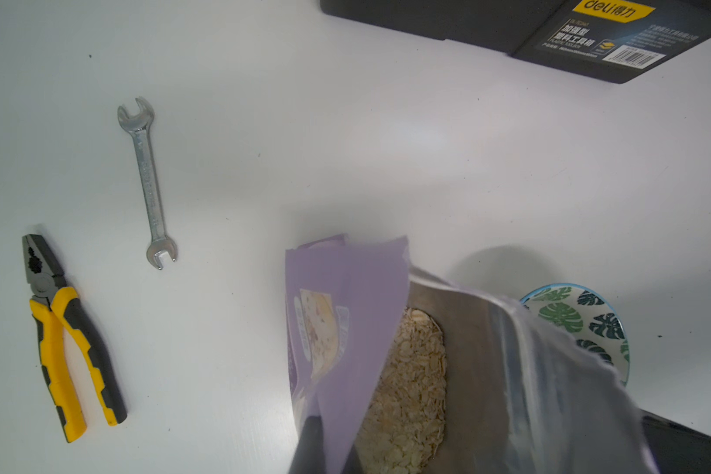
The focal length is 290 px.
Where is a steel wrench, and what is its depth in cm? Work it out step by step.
Position in the image: (136, 124)
Edges: (135, 115), (164, 251)
Size in the image = sqrt((164 - 135)^2 + (251 - 115)^2) = 139 px
True size ≈ 12.3 cm
Distance = focal length * true size / size in the image = 290 * 12.3 / 139 = 25.7 cm
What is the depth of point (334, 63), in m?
0.293
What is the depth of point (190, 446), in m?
0.279
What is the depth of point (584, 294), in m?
0.256
